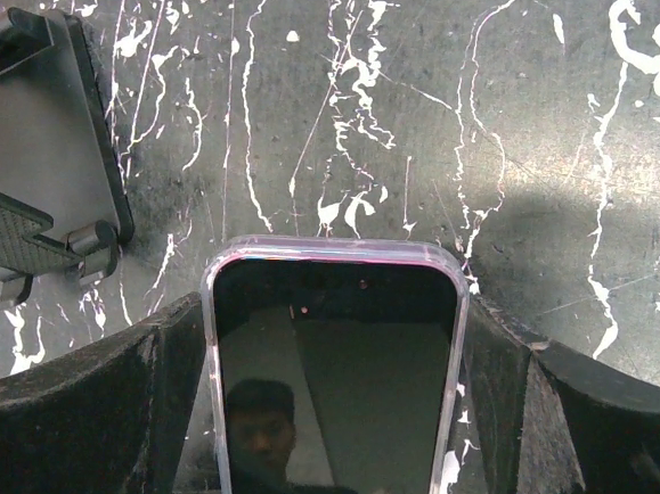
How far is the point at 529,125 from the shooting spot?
17.4cm

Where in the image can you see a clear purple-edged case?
(335,379)

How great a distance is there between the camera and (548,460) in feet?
0.258

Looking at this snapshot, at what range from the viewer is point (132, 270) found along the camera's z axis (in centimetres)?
24.1

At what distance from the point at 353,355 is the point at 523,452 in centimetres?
5.9

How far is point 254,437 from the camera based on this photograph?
154 millimetres

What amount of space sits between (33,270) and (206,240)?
8.4cm

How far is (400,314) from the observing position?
0.135 m

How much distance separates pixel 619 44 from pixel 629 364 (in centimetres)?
11.1

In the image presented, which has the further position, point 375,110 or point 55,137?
point 55,137

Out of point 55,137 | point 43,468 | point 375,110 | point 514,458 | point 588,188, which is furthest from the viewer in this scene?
point 55,137

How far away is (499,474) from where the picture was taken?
0.106 m

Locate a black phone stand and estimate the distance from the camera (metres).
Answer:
(14, 163), 0.254 metres

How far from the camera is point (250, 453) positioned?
156mm

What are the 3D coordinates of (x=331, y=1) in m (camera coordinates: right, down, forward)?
(0.001, -0.098, 0.197)

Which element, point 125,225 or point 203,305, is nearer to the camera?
point 203,305

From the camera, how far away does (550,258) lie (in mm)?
174

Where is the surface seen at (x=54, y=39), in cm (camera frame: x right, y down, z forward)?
(-12.9, -9.7, 23.7)

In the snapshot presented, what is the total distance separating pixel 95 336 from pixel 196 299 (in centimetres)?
14.1
